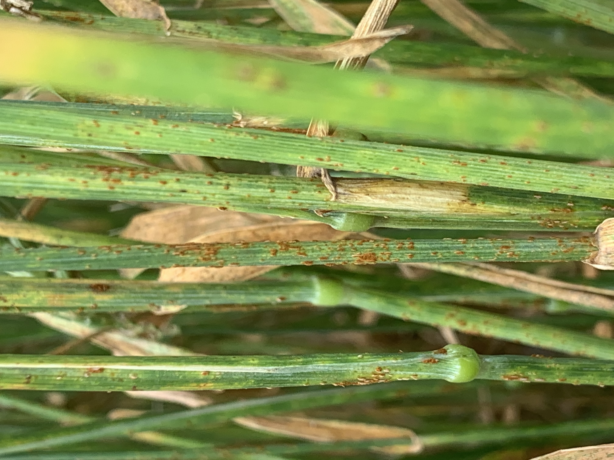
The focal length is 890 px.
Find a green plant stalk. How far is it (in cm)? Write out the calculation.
Position in the image: (283, 298)
Endpoints: (0, 285), (610, 341)
Size in the image = √((610 − 0)² + (341 − 285)²) = 613 px
Physical size ≈ 7.8 cm
Distance = focal length × physical size / size in the image = 890 × 7.8 / 613 = 11.3 cm
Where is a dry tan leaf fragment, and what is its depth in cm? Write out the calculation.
Position in the image: (250, 236)
Endpoints: (158, 278), (346, 232)
Size in the image = √((346 − 158)² + (278 − 232)²) = 194 px
Physical size ≈ 2.5 cm
Distance = focal length × physical size / size in the image = 890 × 2.5 / 194 = 11.5 cm
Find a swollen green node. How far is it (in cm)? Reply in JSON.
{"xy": [351, 221], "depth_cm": 10.0}
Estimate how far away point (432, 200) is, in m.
0.10
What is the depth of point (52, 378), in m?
0.10
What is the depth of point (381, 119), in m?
0.07
